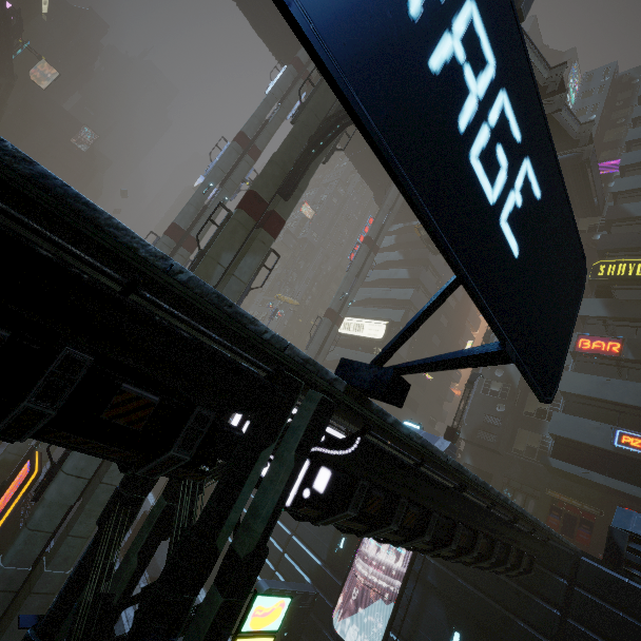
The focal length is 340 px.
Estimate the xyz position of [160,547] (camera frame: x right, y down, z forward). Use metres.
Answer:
(-10.94, 15.48, 23.02)

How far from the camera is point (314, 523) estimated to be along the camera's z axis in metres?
5.58

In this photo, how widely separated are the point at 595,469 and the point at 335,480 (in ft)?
74.4

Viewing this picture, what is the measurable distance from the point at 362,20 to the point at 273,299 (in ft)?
214

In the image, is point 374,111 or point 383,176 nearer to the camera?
point 374,111

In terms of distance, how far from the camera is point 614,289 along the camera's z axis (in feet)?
80.4

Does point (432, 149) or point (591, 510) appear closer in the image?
point (432, 149)

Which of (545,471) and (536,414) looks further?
(536,414)

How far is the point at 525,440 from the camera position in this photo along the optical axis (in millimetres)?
25532

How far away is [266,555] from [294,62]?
3360 centimetres

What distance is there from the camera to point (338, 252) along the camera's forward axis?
230ft

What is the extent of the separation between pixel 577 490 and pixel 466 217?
2777cm

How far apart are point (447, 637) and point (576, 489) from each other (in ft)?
49.7

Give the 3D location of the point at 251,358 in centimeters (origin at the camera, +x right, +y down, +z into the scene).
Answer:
(-80, 44, 389)

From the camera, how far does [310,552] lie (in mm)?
17870

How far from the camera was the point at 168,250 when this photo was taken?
22604 millimetres

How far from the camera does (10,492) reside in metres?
15.2

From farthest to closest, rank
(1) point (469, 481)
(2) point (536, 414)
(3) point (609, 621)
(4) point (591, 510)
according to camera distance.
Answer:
(2) point (536, 414), (4) point (591, 510), (3) point (609, 621), (1) point (469, 481)

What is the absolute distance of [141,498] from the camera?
20.4ft

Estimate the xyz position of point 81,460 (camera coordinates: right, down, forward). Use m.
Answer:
(-8.13, 4.73, 11.39)

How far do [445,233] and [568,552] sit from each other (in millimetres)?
15009

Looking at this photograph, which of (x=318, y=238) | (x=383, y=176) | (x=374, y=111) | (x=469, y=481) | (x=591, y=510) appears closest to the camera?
(x=374, y=111)

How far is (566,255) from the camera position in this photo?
3894mm
